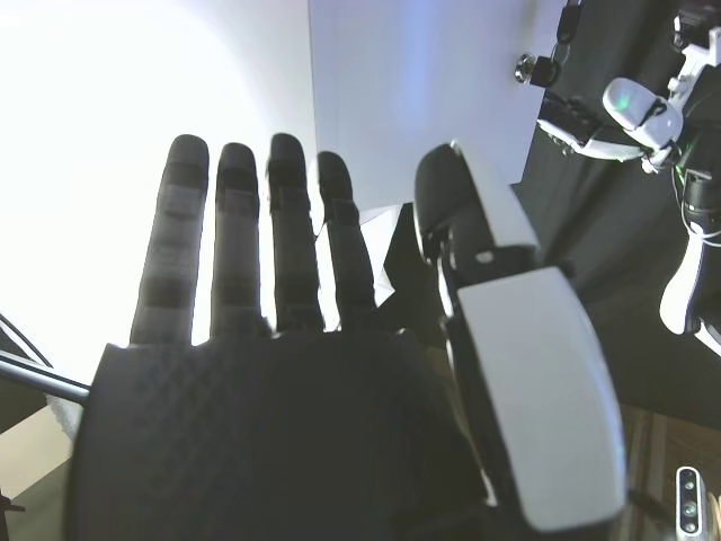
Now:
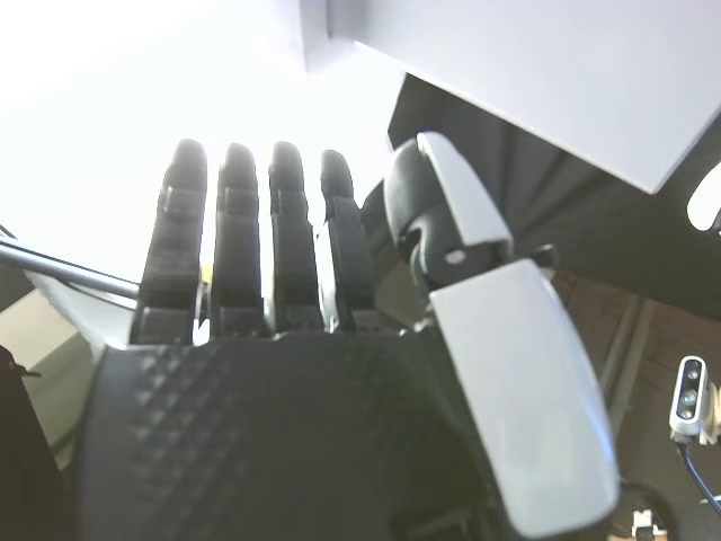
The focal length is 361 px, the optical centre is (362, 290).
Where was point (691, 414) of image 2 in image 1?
[694, 526]
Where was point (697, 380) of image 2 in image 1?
[694, 490]
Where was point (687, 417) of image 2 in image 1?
[691, 530]
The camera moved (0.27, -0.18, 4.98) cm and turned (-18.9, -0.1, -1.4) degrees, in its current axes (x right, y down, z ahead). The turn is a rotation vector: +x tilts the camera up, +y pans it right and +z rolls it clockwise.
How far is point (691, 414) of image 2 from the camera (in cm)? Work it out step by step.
Match in image 1: (694, 526)
Lens distortion: too large to triangulate
Depth by eye: about 32.6 cm
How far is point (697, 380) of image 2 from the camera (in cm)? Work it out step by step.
Match in image 1: (694, 490)
Lens distortion: too large to triangulate
Depth by eye: about 34.8 cm
